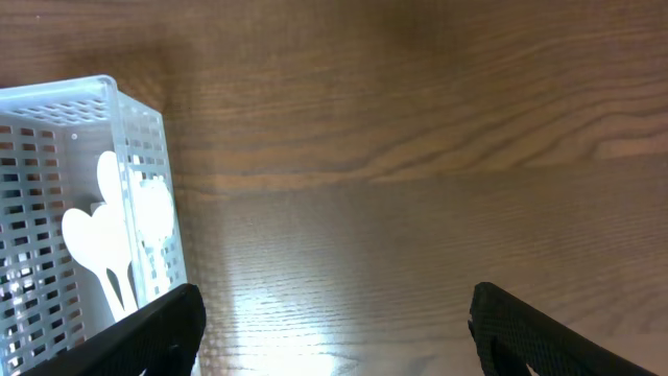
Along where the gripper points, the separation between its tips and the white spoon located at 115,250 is 7.8 in.
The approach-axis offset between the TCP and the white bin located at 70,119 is 9.3 in.
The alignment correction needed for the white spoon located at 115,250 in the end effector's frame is 8.3 in to the left and 4.7 in down.
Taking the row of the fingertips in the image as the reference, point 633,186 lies above it.
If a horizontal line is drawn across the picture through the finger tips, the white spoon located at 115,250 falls above it.
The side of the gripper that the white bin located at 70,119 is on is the left.
